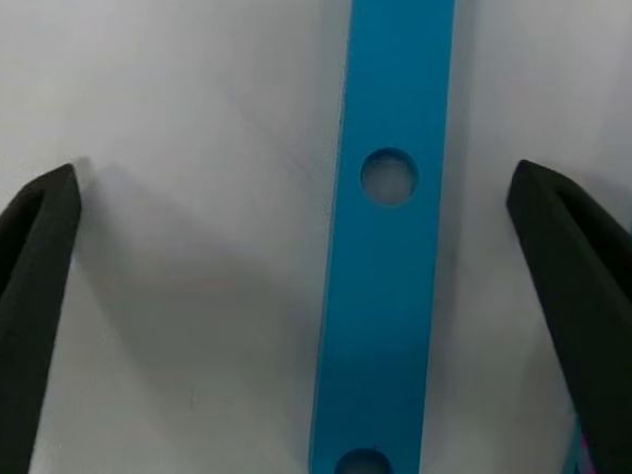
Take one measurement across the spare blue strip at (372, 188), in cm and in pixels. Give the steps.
True span ≈ 1.8 cm
Opposite edges: (335, 185), (440, 195)
Span in pixels = sqrt((440 - 335)^2 + (195 - 185)^2) = 105 px
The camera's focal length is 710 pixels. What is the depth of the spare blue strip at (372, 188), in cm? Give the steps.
Depth = focal length * true span / span in pixels = 710 * 1.8 / 105 = 12.2 cm
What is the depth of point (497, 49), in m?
0.130
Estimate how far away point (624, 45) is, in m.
0.130
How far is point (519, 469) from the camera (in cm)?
12.3
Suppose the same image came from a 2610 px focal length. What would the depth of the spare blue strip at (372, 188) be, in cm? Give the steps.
Depth = focal length * true span / span in pixels = 2610 * 1.8 / 105 = 44.7 cm
